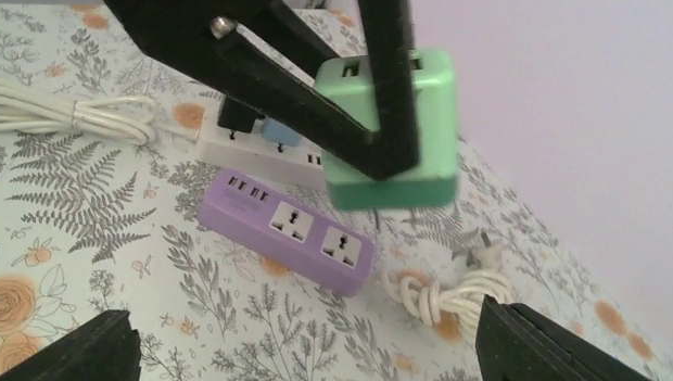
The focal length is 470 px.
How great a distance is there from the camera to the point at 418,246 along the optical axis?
0.505 meters

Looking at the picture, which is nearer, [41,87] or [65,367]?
[65,367]

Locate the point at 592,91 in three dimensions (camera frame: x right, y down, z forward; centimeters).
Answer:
(29.3, -11.4, 54.5)

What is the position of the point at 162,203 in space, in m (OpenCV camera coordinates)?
(-0.154, 0.011, 0.403)

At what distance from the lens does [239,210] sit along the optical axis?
0.396 m

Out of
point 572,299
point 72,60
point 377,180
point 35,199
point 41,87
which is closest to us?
point 377,180

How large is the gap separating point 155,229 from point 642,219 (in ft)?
1.705

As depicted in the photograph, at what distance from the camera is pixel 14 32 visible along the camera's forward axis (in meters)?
0.455

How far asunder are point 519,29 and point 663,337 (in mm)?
396

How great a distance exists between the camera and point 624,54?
0.512 metres

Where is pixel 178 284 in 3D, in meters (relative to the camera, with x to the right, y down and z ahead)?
(-0.125, 0.074, 0.364)

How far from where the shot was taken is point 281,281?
406 mm

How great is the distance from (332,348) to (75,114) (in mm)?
294

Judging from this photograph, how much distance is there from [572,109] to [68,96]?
0.558m

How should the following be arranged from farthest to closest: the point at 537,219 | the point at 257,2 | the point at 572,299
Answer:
the point at 537,219 > the point at 572,299 > the point at 257,2

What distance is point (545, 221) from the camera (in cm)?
62.9

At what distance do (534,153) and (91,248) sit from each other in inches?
20.75

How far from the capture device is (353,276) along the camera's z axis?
1.327ft

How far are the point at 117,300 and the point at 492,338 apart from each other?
312 millimetres

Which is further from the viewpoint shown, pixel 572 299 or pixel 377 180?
pixel 572 299

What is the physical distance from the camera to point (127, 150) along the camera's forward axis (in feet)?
1.387

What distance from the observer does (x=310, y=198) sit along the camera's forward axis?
48.5 cm

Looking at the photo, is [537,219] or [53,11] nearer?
[53,11]
